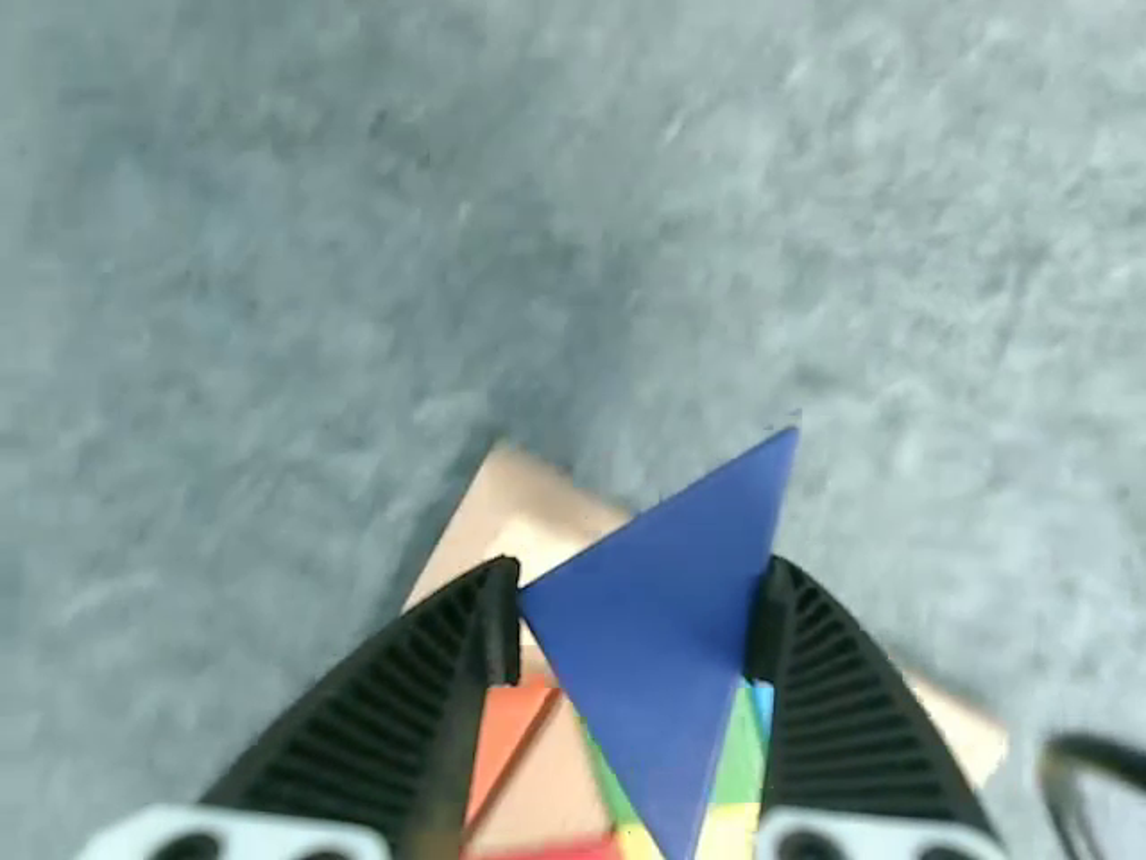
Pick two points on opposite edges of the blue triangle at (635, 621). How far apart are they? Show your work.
Actual size ≈ 3.3 cm
Edges: (521, 595), (743, 646)
Size in the image = √((743 - 521)² + (646 - 595)²) = 228 px
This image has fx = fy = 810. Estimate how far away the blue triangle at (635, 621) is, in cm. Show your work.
Depth = focal length × actual size / size in the image = 810 × 3.3 / 228 = 11.7 cm
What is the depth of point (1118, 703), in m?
0.169
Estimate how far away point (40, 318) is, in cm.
17.2
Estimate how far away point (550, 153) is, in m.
0.159
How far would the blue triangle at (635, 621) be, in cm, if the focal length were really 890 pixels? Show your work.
Depth = focal length × actual size / size in the image = 890 × 3.3 / 228 = 12.9 cm
